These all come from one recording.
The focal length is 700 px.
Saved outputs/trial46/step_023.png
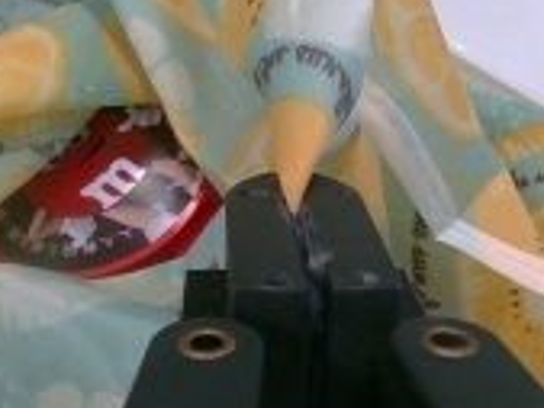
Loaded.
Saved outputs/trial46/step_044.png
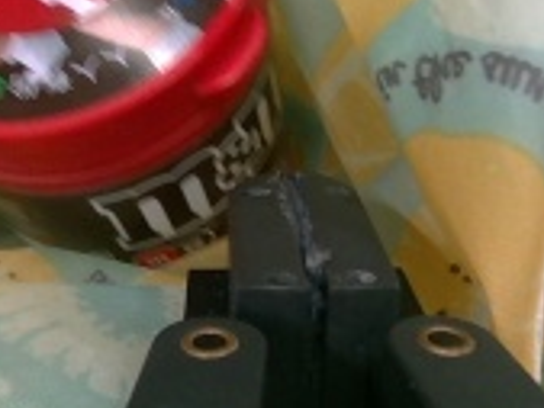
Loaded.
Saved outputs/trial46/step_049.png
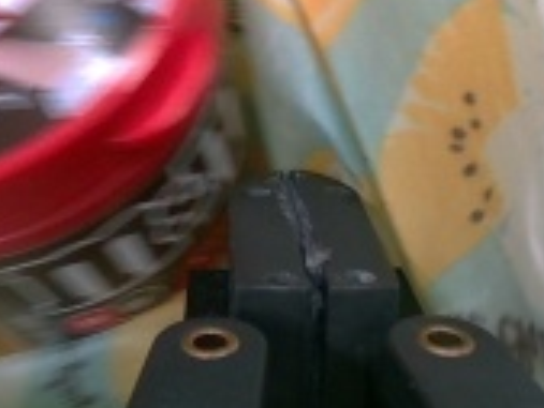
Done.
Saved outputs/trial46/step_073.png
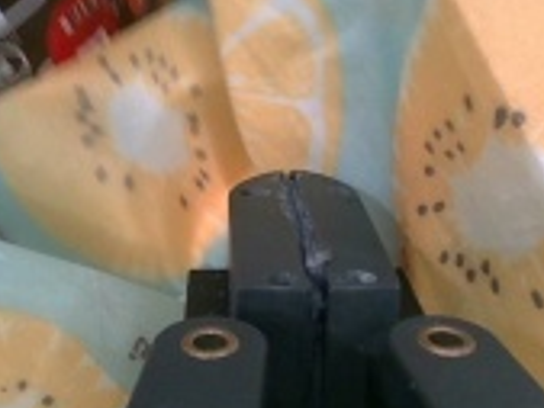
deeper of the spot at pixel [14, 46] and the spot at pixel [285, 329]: The spot at pixel [14, 46]
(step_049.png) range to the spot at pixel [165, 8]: 79 mm
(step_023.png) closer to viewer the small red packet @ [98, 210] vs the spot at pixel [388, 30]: The spot at pixel [388, 30]
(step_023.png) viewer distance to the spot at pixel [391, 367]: 74 mm
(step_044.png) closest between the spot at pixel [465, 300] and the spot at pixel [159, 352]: The spot at pixel [159, 352]
